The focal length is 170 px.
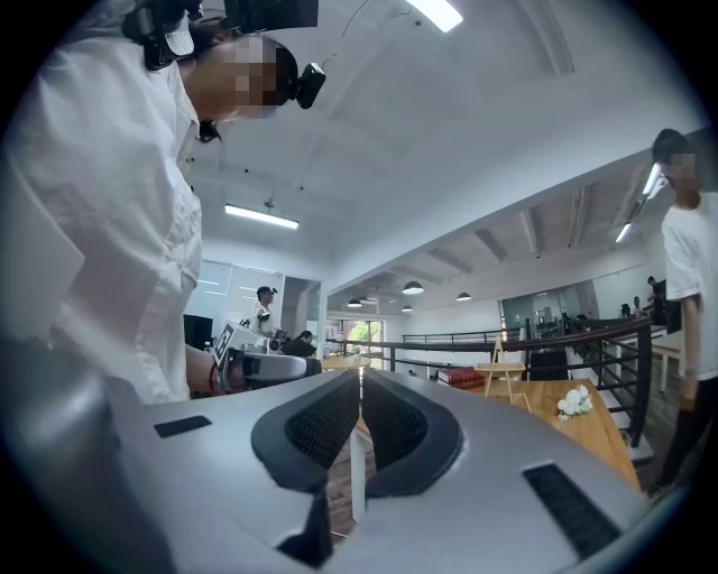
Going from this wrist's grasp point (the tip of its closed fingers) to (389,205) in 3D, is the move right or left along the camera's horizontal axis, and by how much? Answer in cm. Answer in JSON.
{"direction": "right", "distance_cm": 50.6}

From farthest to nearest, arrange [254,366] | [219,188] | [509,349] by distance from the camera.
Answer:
[219,188], [509,349], [254,366]

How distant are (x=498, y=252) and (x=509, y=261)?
2.801 feet

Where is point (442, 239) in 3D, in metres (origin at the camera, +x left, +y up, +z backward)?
(-0.958, 0.554, -1.829)

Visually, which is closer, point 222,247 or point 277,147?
point 277,147

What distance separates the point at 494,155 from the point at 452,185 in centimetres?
59.8

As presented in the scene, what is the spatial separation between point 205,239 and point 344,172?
10.339 feet

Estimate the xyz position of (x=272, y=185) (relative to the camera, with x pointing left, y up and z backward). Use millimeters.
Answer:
(1703, 1959, -2778)

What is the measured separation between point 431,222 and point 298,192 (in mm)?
2590

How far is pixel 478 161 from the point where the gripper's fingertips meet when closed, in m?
2.388

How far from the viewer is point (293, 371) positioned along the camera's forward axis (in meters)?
0.170

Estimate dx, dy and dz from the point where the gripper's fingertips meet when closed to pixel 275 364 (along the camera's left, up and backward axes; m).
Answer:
(0.092, -0.038, -0.069)

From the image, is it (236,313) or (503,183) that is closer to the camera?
(503,183)

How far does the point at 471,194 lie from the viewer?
1.500 metres

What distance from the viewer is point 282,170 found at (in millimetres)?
2519

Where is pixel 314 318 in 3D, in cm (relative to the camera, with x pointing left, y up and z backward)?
(109.7, -77.4, -396.9)

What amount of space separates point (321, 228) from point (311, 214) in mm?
508

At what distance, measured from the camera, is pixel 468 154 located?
1529 mm

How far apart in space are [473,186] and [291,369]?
2195 mm

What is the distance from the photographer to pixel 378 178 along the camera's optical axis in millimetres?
2827

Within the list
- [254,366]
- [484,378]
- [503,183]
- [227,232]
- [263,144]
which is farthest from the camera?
[227,232]

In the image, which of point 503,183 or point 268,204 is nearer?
point 503,183

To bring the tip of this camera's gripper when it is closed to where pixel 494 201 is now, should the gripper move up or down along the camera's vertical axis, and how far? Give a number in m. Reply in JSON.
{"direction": "up", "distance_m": 0.882}

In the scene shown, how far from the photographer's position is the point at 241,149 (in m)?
1.979

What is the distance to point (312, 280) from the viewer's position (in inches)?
157.49

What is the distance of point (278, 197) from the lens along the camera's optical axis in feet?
10.087

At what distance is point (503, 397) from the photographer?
56.9cm
